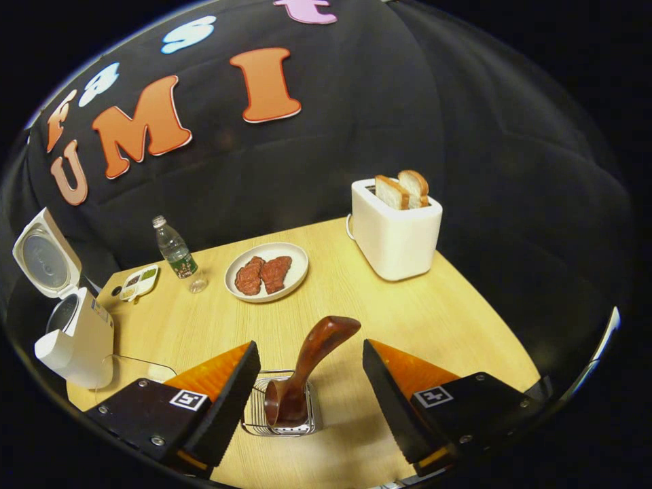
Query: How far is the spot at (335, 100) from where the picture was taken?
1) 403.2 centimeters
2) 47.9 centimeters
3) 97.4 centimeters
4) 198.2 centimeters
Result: 2
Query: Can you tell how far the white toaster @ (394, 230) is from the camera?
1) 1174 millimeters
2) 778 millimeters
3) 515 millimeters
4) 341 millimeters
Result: 4
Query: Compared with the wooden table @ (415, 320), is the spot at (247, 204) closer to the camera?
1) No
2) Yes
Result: 1
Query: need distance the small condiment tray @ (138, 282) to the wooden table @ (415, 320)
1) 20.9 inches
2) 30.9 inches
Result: 2
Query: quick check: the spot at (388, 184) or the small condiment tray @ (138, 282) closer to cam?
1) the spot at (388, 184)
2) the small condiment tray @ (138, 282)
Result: 1
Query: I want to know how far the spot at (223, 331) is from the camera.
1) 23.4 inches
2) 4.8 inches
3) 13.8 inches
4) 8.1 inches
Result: 3
